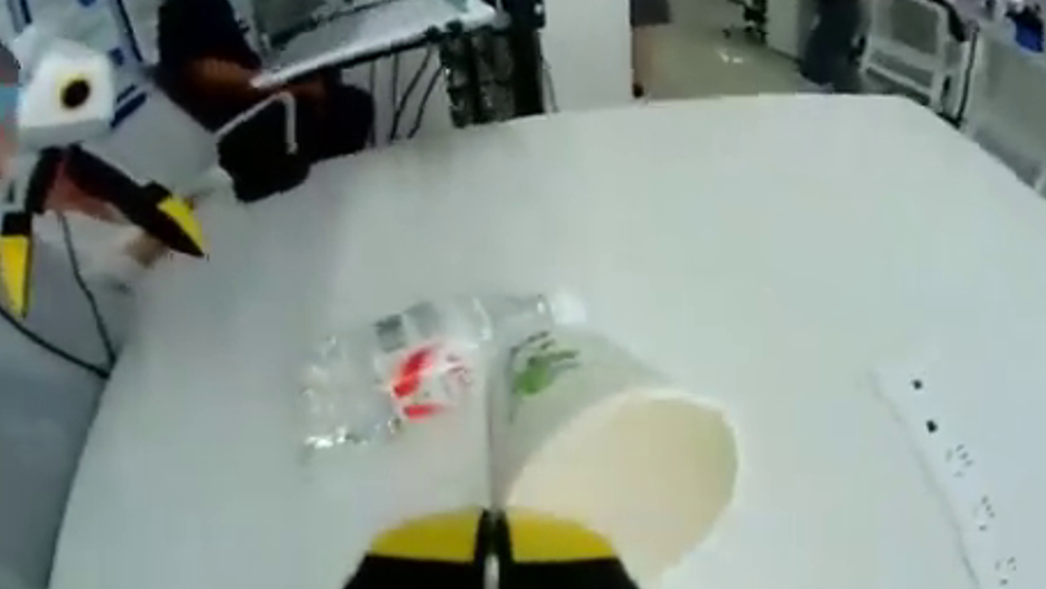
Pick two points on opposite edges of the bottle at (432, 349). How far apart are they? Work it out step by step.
True span: about 5.6 cm
Edge pixels: (416, 307), (454, 406)
Apparent span = sqrt((454 - 416)^2 + (406 - 307)^2) = 106 px
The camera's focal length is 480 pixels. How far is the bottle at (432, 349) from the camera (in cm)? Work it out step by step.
Depth = focal length * true span / apparent span = 480 * 5.6 / 106 = 25.4 cm
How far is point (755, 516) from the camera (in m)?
0.20
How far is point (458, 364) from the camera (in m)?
0.24
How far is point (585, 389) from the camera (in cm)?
11.4
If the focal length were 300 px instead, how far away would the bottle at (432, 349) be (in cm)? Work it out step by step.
Depth = focal length * true span / apparent span = 300 * 5.6 / 106 = 15.8 cm
